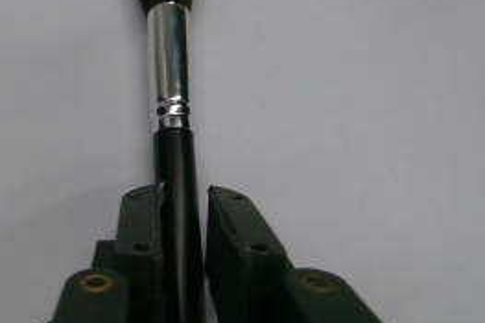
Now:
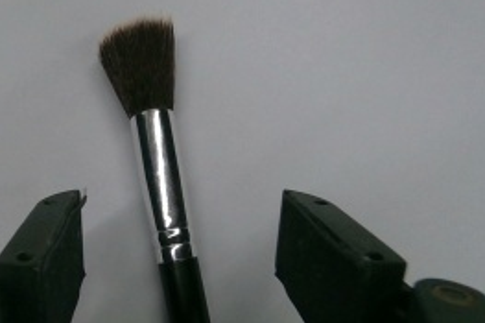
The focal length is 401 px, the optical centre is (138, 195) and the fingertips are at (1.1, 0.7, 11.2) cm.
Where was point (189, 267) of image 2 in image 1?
[183, 135]
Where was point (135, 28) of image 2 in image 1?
out of view
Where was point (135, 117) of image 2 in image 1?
[153, 9]
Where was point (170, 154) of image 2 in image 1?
[181, 41]
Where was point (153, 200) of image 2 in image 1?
[158, 73]
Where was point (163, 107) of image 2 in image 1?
[180, 4]
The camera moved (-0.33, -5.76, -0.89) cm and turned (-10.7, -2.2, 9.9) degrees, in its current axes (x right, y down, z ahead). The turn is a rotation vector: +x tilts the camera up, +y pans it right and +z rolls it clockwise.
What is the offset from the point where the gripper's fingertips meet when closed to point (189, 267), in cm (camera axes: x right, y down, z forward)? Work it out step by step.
In image 1: (183, 135)
Lens distortion: small
Corrected for the turn = (183, 135) rotated by (10.7, 2.2, -9.9) degrees = (183, 46)
Disparity in y = 46 - 267 = -221 px
Pixels from centre = 46 - 195 = -149 px
Depth = (focal length * move down - pixels from centre * move ahead) / disparity = (401 * (-5.76) - (-149) * (-0.89)) / (-221) = (-2309.76 - 132.61) / (-221) = -2442.37 / (-221) = 11.1 cm
Right of the camera = (x - centre x) * depth / focal length = (189 - 138) * 11.1 / 401 = 1.4 cm
Down from the camera = (y - centre y) * depth / focal length = (267 - 195) * 11.1 / 401 = 2.0 cm
From the fingertips = (right, down, depth) - fingertips = (1.4, 2.0, 11.1) - (1.1, 0.7, 11.2) = (0.3, 1.3, -0.1) cm
Between the fingers? maybe
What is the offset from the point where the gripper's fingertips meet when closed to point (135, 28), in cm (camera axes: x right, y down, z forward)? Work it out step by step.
In image 1: out of view, so can't triangulate
Estimated depth: about 11.2 cm
Right of the camera = (x - centre x) * depth / focal length = (135 - 138) * 11.2 / 401 = -0.1 cm
Down from the camera = (y - centre y) * depth / focal length = (28 - 195) * 11.2 / 401 = -4.7 cm
From the fingertips = (right, down, depth) - fingertips = (-0.1, -4.7, 11.2) - (1.1, 0.7, 11.2) = (-1.2, -5.4, 0.0) cm
Between the fingers? no
